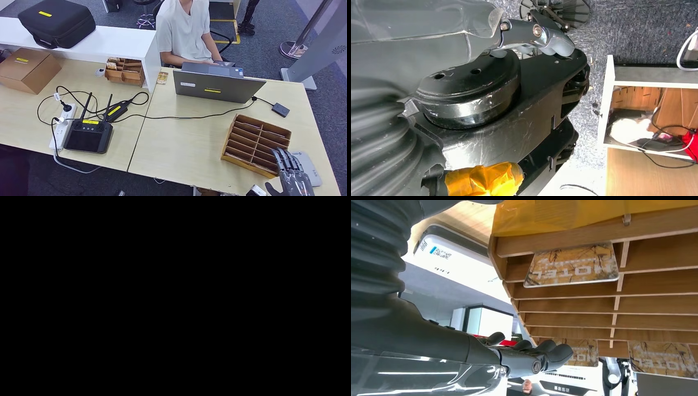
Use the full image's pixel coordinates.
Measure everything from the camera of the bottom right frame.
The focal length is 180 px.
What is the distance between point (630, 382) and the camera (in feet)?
5.962

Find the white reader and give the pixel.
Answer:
[453,253]

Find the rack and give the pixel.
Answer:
[605,302]
